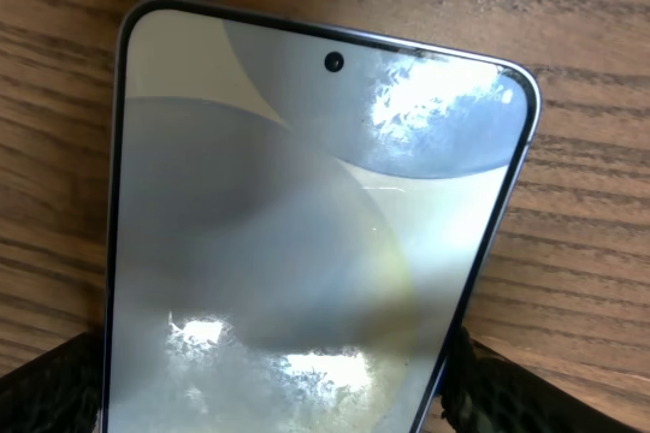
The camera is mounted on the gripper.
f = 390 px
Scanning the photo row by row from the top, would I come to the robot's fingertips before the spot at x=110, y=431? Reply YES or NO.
YES.
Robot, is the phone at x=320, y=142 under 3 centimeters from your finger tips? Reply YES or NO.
NO.
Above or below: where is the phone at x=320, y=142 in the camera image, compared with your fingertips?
Above.
